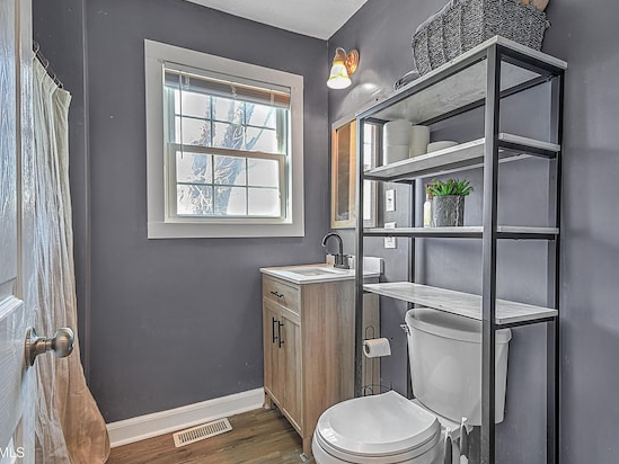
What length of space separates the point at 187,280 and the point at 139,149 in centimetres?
80

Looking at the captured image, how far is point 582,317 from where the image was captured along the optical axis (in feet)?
3.67

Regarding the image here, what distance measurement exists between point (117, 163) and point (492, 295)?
1962 millimetres

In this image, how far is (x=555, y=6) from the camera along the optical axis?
3.89ft

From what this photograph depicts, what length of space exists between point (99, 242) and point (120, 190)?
300 millimetres

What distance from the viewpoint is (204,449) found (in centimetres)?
193

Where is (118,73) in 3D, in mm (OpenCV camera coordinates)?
(-1039, -868, 2066)

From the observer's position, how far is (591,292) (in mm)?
1090

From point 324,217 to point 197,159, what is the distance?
0.91m

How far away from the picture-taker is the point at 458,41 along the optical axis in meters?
1.19

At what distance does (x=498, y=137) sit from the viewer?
1083mm

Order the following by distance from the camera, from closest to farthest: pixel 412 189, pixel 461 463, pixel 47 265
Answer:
pixel 461 463 < pixel 47 265 < pixel 412 189

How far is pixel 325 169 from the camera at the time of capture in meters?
2.59

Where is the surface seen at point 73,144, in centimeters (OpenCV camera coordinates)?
(-118, -44, 190)

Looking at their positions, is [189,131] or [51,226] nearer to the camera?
[51,226]

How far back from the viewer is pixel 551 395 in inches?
46.2

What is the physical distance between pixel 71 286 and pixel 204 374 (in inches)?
36.8

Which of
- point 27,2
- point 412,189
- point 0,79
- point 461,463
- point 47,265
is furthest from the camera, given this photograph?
point 412,189

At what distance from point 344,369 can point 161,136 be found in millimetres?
1664

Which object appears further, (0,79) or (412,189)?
(412,189)

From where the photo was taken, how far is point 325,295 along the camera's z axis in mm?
1882

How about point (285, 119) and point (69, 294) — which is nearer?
point (69, 294)

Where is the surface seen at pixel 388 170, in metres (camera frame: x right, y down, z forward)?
(0.36, -0.28, 1.65)
